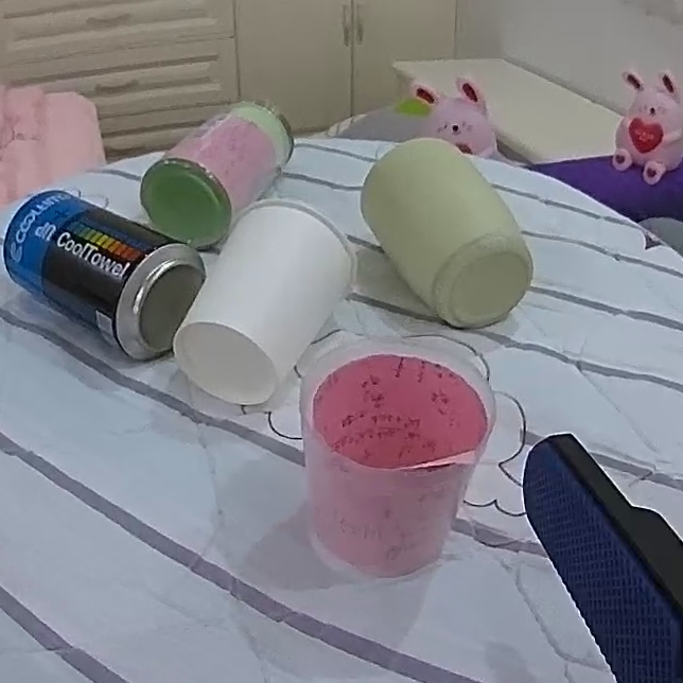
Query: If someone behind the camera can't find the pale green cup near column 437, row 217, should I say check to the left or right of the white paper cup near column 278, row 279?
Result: Right.
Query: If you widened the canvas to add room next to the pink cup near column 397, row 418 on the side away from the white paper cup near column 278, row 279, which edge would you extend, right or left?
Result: Right.
